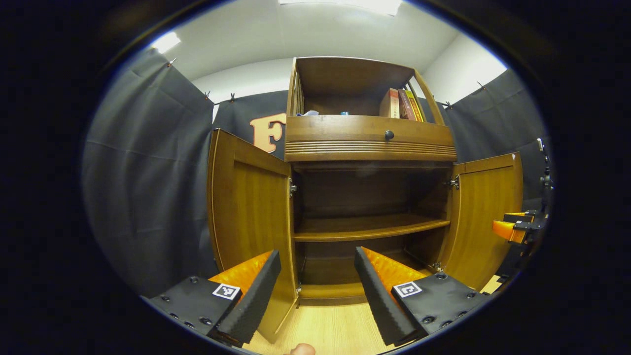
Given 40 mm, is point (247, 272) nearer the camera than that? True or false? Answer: False
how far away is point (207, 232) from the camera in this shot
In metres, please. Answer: I'd say 0.742 m.
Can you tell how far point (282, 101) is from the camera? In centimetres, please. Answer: Roughly 105.2 cm from the viewpoint.
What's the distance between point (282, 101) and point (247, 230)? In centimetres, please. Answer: I'd say 115.1 cm.
